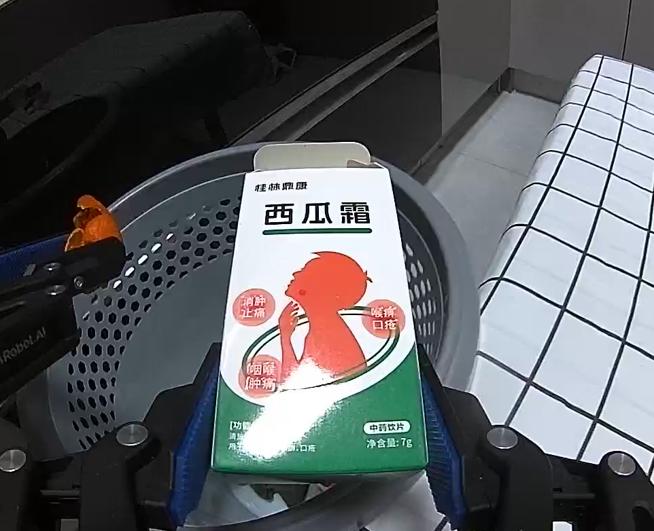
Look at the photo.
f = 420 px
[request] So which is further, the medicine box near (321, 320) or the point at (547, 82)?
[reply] the point at (547, 82)
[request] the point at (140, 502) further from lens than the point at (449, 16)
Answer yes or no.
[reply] no
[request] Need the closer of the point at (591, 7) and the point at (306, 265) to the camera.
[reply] the point at (306, 265)
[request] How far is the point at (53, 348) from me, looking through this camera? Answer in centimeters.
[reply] 9.8 cm
